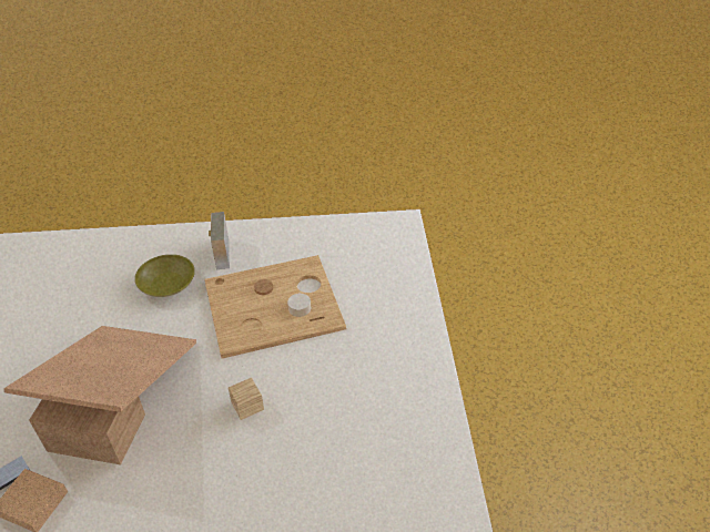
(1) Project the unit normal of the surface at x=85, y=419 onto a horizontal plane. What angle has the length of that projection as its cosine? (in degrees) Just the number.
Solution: 90
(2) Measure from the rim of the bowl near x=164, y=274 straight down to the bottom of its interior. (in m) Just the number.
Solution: 0.02
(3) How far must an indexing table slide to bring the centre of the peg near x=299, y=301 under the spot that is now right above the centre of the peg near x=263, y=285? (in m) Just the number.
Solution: 0.08
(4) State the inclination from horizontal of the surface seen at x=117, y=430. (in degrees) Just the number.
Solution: 90
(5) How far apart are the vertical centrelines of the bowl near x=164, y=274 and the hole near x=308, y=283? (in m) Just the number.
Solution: 0.24
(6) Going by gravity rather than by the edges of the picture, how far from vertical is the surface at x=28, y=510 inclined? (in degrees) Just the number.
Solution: 90
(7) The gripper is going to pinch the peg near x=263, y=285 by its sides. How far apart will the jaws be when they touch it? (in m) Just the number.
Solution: 0.03
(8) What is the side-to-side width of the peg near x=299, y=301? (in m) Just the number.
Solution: 0.04
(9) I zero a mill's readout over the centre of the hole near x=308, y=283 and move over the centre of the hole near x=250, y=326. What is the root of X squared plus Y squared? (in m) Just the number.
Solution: 0.13
